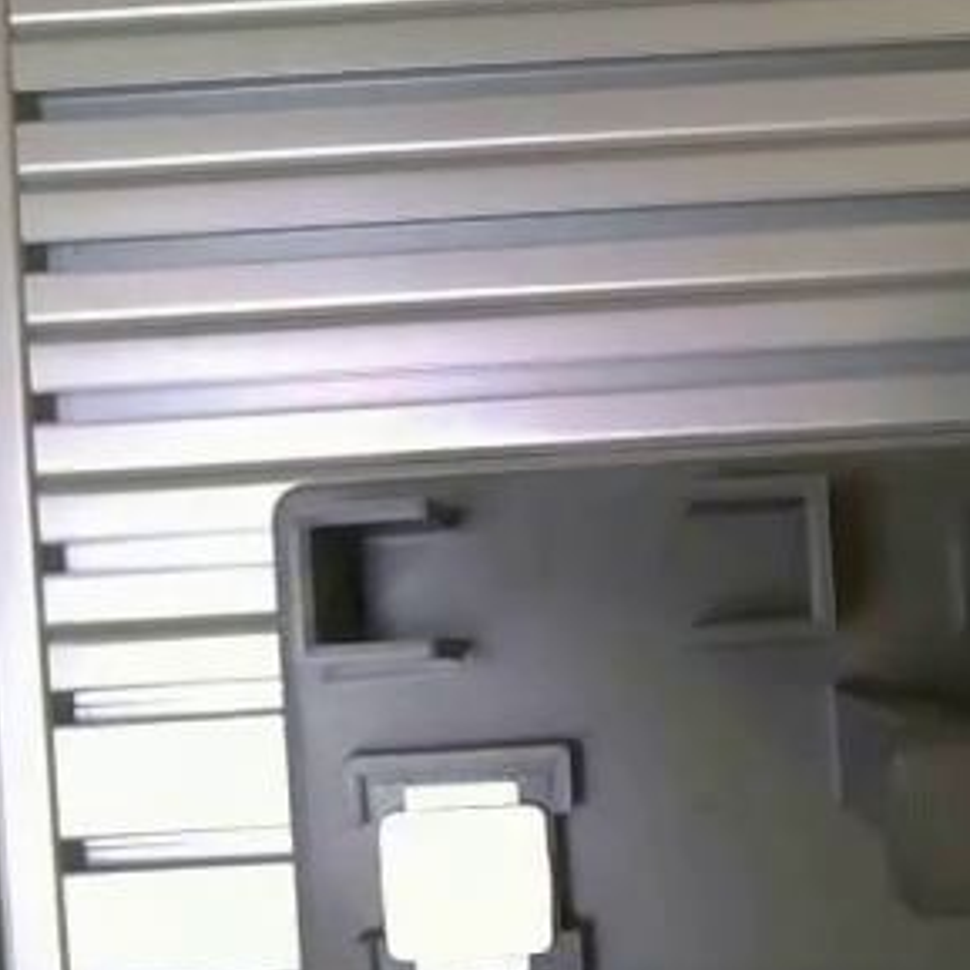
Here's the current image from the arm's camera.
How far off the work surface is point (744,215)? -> roughly 0.0 cm
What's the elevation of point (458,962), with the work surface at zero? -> roughly 2.0 cm
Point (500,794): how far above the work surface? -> roughly 1.9 cm
